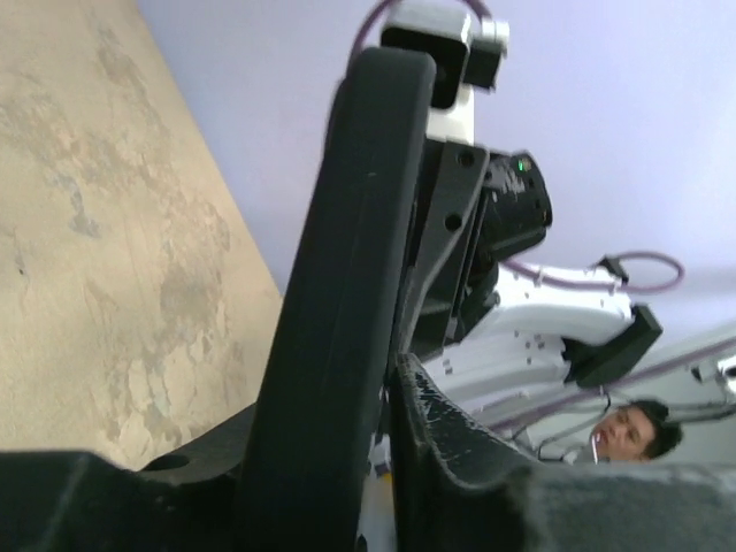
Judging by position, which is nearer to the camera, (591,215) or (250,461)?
(250,461)

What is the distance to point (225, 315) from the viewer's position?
0.590m

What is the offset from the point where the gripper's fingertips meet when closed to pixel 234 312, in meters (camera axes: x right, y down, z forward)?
(-0.163, 0.018, 0.468)

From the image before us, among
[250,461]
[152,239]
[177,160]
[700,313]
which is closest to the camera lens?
[250,461]

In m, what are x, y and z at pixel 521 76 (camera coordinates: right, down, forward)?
(0.224, -0.290, 0.712)

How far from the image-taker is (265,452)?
6.4cm

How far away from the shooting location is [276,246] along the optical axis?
32.03 inches

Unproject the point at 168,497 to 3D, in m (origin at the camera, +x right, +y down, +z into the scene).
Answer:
(-0.018, 0.020, 0.044)

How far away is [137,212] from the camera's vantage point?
1.626 ft

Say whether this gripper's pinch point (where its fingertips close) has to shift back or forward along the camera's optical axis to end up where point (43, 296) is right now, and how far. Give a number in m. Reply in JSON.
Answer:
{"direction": "forward", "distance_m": 0.196}

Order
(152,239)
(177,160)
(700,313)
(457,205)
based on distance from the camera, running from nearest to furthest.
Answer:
(457,205)
(152,239)
(177,160)
(700,313)

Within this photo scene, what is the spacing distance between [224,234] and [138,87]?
203mm

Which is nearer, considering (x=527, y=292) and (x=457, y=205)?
(x=457, y=205)

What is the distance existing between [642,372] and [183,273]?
0.728 m

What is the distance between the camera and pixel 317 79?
734 mm

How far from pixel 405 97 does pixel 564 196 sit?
740 mm

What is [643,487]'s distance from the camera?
0.031 metres

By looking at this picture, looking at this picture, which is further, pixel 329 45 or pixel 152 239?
pixel 329 45

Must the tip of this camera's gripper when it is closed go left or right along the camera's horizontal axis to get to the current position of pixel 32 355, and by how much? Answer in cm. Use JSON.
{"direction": "left", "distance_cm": 21.0}

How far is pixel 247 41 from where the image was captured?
72.6cm

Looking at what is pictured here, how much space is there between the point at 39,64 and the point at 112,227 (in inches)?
5.96

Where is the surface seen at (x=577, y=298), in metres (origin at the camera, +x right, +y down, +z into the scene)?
(0.194, 0.021, 0.447)

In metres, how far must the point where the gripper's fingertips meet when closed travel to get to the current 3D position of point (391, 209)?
0.080

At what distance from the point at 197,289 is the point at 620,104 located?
0.641m

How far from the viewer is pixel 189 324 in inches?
19.89

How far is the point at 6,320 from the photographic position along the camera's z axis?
1.016 feet

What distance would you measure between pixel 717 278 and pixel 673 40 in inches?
14.85
